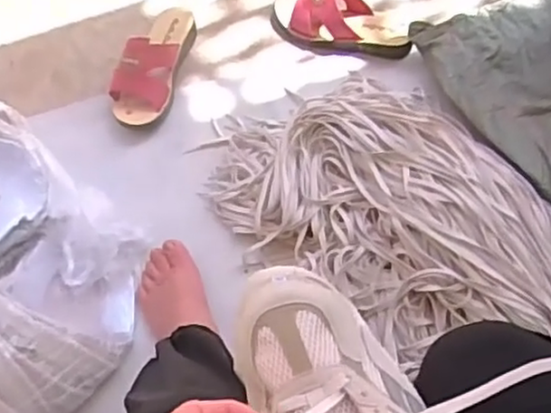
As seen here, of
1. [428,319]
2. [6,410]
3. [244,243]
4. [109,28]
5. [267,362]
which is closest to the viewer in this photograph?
[267,362]

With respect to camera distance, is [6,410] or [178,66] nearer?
[6,410]

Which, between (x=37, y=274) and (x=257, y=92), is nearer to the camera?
(x=37, y=274)

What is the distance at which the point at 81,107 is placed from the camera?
1.02 m

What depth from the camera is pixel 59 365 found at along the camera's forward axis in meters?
0.75

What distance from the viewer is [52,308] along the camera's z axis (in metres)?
0.81

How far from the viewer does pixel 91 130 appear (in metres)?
1.02

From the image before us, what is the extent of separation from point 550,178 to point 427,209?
20.8cm

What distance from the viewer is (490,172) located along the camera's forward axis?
84.4 cm

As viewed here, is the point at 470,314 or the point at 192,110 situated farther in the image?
the point at 192,110

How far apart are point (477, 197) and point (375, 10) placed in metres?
0.43

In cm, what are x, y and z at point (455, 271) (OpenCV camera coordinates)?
(21.4, 7.7, 79.4)

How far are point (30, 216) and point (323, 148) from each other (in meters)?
0.37

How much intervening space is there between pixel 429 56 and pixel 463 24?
68mm

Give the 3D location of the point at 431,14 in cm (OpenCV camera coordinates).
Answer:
(25.1, -30.9, 108.1)

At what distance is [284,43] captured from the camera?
1087 millimetres

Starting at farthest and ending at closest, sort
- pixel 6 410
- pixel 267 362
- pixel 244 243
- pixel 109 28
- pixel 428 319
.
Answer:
pixel 109 28 → pixel 244 243 → pixel 428 319 → pixel 6 410 → pixel 267 362

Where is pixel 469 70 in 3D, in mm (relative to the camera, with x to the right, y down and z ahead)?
(287, -202, 991)

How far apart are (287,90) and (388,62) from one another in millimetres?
162

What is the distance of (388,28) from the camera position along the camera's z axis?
3.417 ft

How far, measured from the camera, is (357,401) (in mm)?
402

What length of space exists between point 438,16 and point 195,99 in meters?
0.41

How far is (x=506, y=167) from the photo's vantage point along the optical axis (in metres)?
0.86
